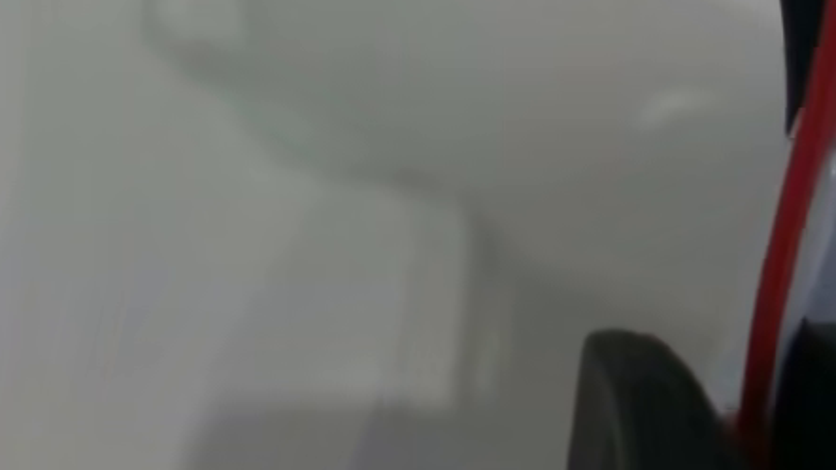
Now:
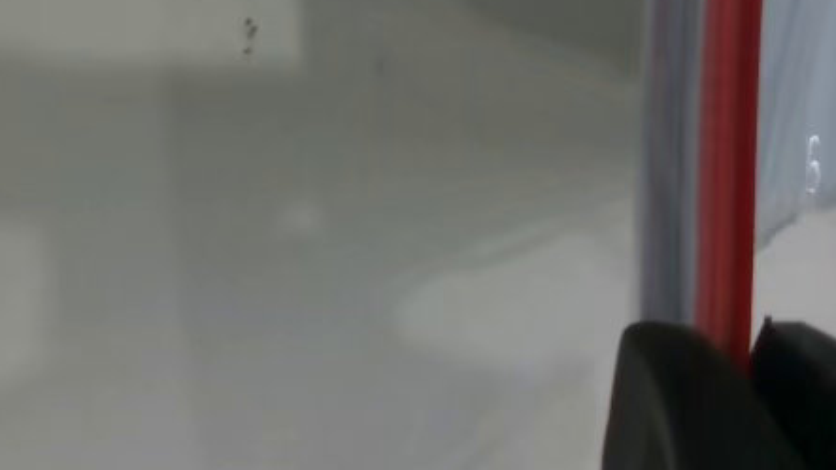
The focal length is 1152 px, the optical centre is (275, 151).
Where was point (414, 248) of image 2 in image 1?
out of view
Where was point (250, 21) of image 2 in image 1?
out of view
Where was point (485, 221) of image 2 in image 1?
out of view
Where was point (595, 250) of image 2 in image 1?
out of view
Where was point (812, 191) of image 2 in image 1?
out of view
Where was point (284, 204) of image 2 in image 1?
out of view
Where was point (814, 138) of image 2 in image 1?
out of view
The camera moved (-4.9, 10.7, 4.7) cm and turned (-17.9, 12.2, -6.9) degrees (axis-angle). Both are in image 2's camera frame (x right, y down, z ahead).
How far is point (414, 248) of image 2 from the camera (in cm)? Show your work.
Match in image 1: out of view, so can't triangulate
Estimated depth ≈ 25.5 cm
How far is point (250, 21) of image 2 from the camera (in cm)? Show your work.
Match in image 1: out of view, so can't triangulate
Estimated depth ≈ 24.8 cm
